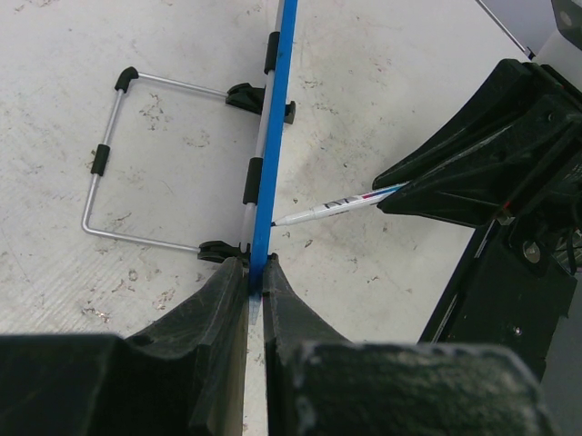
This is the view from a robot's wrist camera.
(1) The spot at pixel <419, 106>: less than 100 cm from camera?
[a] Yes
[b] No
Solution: [a]
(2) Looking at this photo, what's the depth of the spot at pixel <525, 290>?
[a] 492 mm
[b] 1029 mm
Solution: [a]
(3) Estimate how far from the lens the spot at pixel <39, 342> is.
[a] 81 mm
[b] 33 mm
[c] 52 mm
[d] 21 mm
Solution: [b]
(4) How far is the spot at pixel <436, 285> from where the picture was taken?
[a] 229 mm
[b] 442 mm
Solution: [b]
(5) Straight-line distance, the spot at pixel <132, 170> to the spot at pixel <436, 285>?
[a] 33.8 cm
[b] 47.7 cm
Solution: [a]
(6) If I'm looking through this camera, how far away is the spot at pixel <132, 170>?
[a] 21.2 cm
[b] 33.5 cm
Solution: [b]
